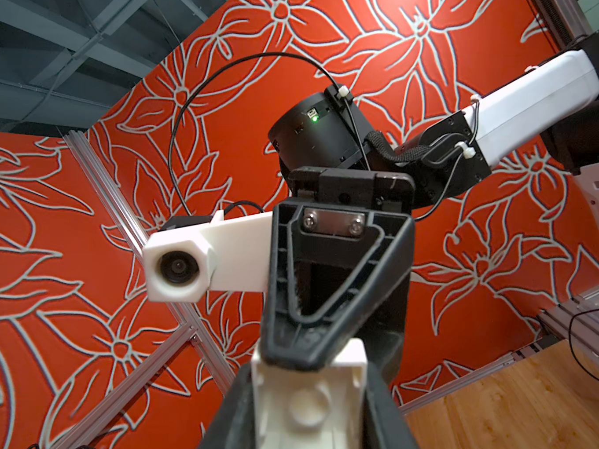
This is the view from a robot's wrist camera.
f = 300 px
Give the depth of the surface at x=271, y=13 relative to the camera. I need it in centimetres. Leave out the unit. 60.8
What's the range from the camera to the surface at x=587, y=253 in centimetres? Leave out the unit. 59.0
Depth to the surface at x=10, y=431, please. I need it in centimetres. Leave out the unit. 42.1
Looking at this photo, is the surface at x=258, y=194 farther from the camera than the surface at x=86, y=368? yes
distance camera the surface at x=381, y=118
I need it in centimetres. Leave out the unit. 60.8
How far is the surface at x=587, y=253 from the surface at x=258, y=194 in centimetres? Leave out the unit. 70.4
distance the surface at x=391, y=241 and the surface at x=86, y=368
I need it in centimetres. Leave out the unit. 62.5
